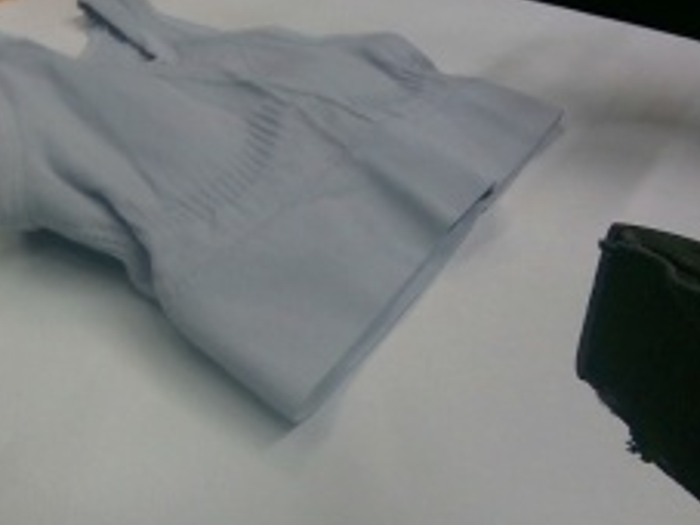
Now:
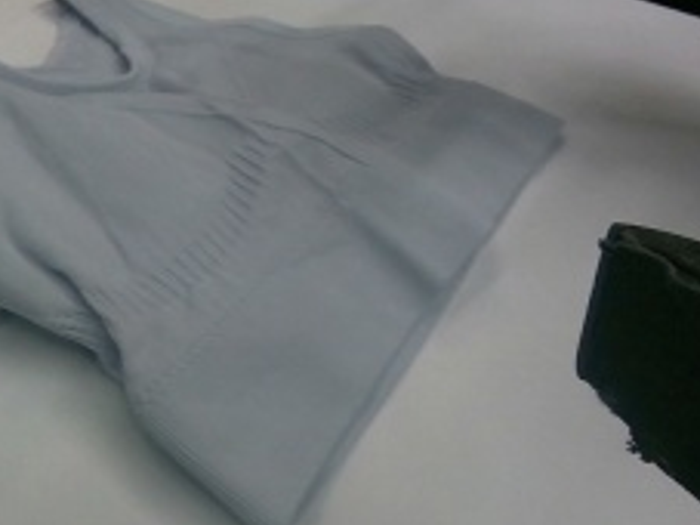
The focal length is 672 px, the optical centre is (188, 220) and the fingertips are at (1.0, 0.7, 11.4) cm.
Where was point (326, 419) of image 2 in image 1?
[341, 326]
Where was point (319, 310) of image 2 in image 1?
[333, 239]
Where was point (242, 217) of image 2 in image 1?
[261, 162]
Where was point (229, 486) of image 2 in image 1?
[250, 367]
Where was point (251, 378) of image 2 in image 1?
[271, 285]
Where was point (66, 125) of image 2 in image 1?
[100, 83]
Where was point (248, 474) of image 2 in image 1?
[268, 359]
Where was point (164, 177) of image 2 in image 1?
[190, 127]
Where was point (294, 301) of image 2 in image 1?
[310, 229]
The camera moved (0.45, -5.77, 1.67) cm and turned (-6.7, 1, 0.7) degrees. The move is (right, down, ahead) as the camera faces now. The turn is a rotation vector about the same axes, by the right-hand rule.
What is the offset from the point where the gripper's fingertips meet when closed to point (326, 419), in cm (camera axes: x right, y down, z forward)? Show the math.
In image 1: (341, 326)
Lens distortion: small
With the camera's turn undone = (341, 326) rotated by (6.7, -1, -0.7) degrees = (328, 245)
Shift in y = 245 - 419 = -174 px
Pixels from centre = 245 - 220 = 25 px
Depth = (focal length * move down - pixels from centre * move ahead) / shift = (672 * (-5.77) - 25 * 1.67) / (-174) = (-3877.44 - 41.75) / (-174) = -3919.19 / (-174) = 22.5 cm
Right of the camera = (x - centre x) * depth / focal length = (326 - 188) * 22.5 / 672 = 4.6 cm
Down from the camera = (y - centre y) * depth / focal length = (419 - 220) * 22.5 / 672 = 6.7 cm
Offset = (right, down, depth) - fingertips = (4.6, 6.7, 22.5) - (1.0, 0.7, 11.4) = (3.6, 6.0, 11.1) cm
Between the fingers? no
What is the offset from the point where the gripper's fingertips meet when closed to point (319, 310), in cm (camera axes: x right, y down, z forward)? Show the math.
In image 1: (333, 239)
Lens distortion: small
With the camera's turn undone = (333, 239) rotated by (6.7, -1, -0.7) degrees = (321, 159)
Shift in y = 159 - 310 = -151 px
Pixels from centre = 159 - 220 = -61 px
Depth = (focal length * move down - pixels from centre * move ahead) / shift = (672 * (-5.77) - (-61) * 1.67) / (-151) = (-3877.44 - (-101.87)) / (-151) = -3775.57 / (-151) = 25.0 cm
Right of the camera = (x - centre x) * depth / focal length = (319 - 188) * 25.0 / 672 = 4.9 cm
Down from the camera = (y - centre y) * depth / focal length = (310 - 220) * 25.0 / 672 = 3.3 cm
Offset = (right, down, depth) - fingertips = (4.9, 3.3, 25.0) - (1.0, 0.7, 11.4) = (3.9, 2.6, 13.6) cm
Between the fingers? no
